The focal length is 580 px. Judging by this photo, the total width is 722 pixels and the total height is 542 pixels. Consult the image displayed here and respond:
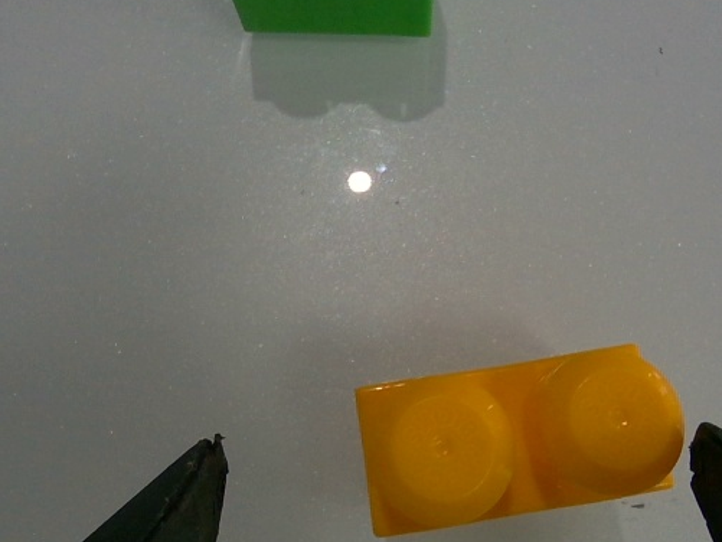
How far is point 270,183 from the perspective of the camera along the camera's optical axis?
18.4 centimetres

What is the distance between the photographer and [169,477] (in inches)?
3.36

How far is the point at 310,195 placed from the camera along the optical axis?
7.16 inches

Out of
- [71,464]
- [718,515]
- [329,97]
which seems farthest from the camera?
[329,97]

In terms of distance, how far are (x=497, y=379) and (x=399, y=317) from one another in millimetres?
61

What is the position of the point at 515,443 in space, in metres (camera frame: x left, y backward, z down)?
(-0.029, -0.104, 0.032)

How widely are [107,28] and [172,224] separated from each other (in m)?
0.078

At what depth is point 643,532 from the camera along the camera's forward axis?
0.145m

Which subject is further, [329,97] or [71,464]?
[329,97]

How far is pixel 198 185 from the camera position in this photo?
0.185 metres

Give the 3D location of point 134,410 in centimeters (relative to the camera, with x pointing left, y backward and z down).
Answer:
(6.5, -16.5, 4.0)

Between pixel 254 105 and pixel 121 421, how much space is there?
0.106 m

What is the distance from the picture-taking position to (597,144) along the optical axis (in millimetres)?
182

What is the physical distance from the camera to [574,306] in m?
0.166

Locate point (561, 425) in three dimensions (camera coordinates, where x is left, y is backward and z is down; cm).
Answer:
(-3.6, -10.1, 2.8)

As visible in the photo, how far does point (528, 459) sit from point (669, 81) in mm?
146

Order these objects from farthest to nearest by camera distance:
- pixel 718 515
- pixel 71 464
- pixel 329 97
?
pixel 329 97
pixel 71 464
pixel 718 515

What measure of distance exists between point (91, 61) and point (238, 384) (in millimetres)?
123

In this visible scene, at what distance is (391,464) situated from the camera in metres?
0.099

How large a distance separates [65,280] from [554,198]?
152 millimetres

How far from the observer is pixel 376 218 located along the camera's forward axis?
0.178 meters

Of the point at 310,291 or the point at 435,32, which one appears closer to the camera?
the point at 310,291

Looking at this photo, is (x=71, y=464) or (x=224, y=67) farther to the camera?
(x=224, y=67)
